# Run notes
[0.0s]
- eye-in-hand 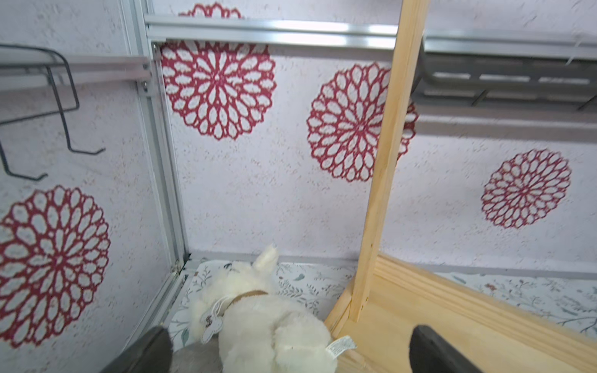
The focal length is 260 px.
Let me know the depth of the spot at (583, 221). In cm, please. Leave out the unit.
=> 55.8
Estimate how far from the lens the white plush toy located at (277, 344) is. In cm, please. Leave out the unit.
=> 27.1
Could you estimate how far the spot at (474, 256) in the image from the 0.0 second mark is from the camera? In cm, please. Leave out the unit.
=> 59.8
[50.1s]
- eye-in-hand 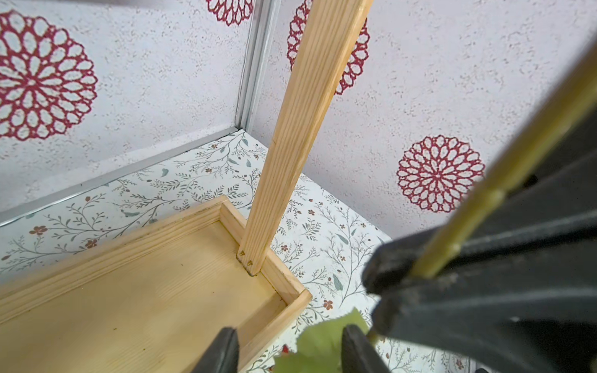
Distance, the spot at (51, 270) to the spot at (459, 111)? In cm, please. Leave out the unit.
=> 68.3
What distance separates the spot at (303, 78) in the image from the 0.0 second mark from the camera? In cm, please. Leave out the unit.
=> 46.0
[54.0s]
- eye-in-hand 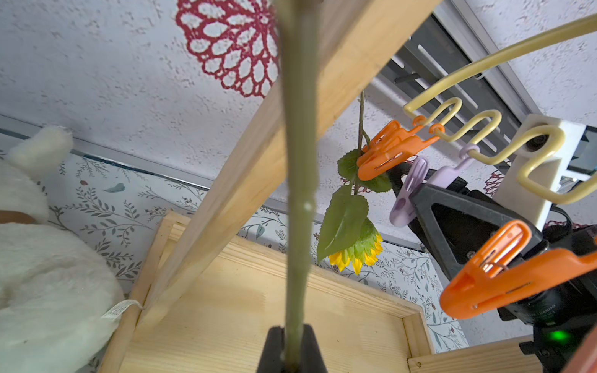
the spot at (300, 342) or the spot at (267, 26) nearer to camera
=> spot at (300, 342)
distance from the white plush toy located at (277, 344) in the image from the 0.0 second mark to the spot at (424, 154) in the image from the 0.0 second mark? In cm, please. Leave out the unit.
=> 42.4
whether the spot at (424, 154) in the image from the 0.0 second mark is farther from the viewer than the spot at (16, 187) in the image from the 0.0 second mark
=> Yes.
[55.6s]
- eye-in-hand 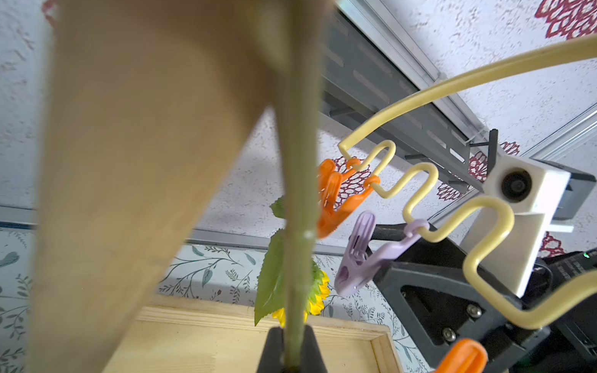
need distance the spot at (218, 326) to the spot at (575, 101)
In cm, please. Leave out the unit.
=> 83.4
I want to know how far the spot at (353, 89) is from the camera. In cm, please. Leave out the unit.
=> 27.7
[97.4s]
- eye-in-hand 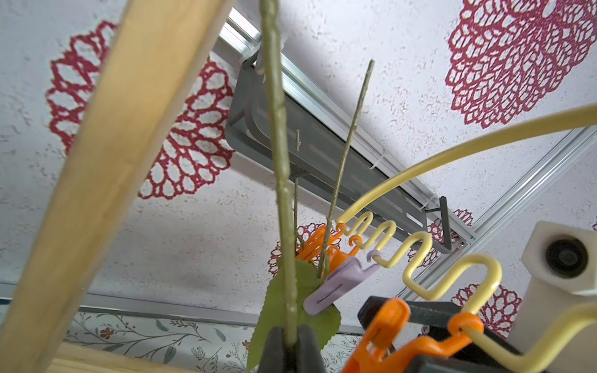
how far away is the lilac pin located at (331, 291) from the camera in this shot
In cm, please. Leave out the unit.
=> 20.0
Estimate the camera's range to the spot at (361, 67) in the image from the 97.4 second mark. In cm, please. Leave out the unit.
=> 36.8
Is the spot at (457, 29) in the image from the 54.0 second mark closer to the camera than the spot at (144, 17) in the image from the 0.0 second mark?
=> Yes.
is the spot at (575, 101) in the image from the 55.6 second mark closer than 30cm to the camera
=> No.
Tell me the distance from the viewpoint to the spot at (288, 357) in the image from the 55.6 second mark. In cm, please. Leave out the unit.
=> 7.3
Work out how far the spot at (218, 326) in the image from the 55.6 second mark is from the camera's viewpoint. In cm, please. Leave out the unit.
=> 38.2
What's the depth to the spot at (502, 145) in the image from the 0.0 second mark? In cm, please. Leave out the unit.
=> 49.9
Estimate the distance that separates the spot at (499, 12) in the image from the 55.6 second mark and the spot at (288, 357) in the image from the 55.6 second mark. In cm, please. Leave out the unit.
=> 47.3
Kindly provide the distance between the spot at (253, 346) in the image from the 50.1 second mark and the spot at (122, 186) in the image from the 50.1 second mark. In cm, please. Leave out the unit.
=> 36.4
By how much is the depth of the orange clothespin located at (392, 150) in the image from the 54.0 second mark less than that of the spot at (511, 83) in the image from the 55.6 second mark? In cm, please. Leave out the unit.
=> 22.2
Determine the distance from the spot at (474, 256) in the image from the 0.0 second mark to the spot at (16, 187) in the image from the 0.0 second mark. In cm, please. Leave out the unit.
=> 78.9
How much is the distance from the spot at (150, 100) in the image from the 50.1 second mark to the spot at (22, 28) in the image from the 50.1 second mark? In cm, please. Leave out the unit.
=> 20.6
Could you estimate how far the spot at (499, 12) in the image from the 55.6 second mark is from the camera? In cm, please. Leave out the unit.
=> 35.4
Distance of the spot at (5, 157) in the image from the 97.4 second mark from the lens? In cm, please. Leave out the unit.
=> 26.6
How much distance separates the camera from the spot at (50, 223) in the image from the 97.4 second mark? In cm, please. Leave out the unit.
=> 7.6
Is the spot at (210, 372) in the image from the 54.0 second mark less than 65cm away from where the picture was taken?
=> Yes.
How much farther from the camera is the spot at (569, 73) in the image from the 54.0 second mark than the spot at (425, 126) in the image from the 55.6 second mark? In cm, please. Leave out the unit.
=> 6.9
